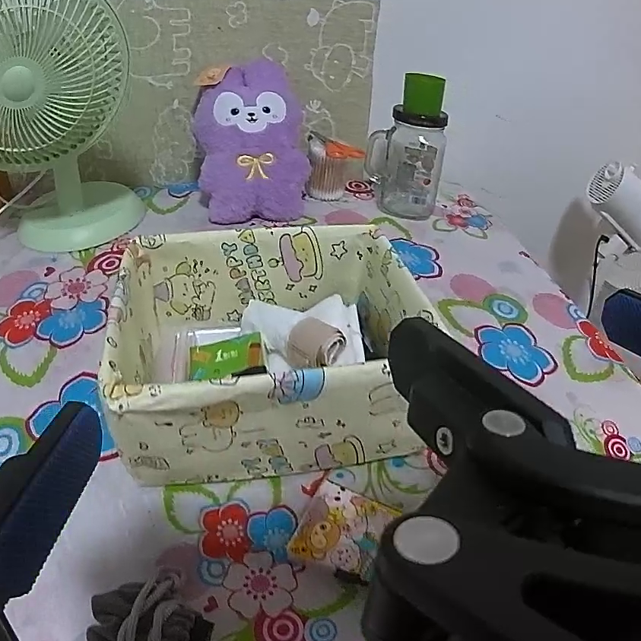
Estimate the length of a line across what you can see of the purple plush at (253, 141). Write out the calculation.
Real size ≈ 12.7 cm
Edges: (201, 147), (300, 137)
Size in the image = √((300 − 201)² + (147 − 137)²) = 100 px
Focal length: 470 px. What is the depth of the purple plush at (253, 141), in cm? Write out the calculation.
Depth = focal length × real size / size in the image = 470 × 12.7 / 100 = 59.7 cm
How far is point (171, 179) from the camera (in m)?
0.69
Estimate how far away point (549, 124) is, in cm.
72.0
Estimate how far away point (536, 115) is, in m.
0.71
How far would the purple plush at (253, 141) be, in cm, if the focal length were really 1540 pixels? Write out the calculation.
Depth = focal length × real size / size in the image = 1540 × 12.7 / 100 = 195.6 cm
